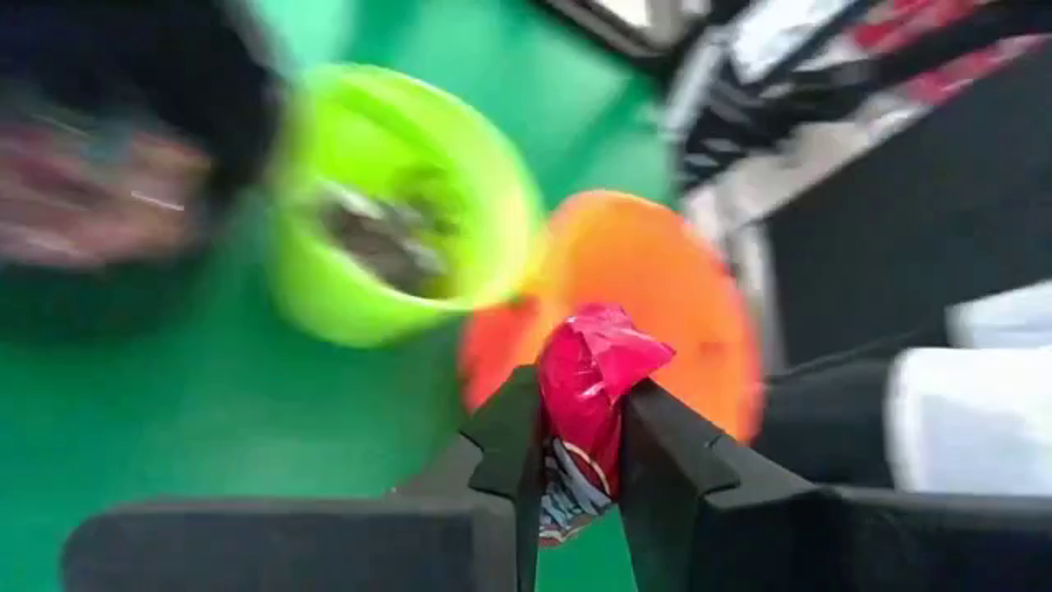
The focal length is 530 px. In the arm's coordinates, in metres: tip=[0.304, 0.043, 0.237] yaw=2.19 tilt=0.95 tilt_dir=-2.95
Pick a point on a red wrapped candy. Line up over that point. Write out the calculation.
Red wrapped candy: at (584, 413)
Spot straight below the gripper: (578, 393)
Gap right in the picture ≈ -0.012 m
Gap up in the picture ≈ -0.010 m
Picture right, in the arm's axes = (cos(yaw), sin(yaw)) = (cos(2.19), sin(2.19)) = (-0.580, 0.814)
Picture up, in the arm's axes = (-sin(yaw), cos(yaw)) = (-0.814, -0.580)
Move = gap right · picture right + gap up · picture up = -0.012 · (-0.580, 0.814) + (-0.010) · (-0.814, -0.580) = (0.015, -0.004) m
Goal = tip + move = (0.304, 0.043) + (0.015, -0.004) = (0.319, 0.039) m
Length of the move = √(0.015² + (-0.004)²) = 0.016 m
Already lined up (within 0.02 m)? 0.016 < 0.02, so yes
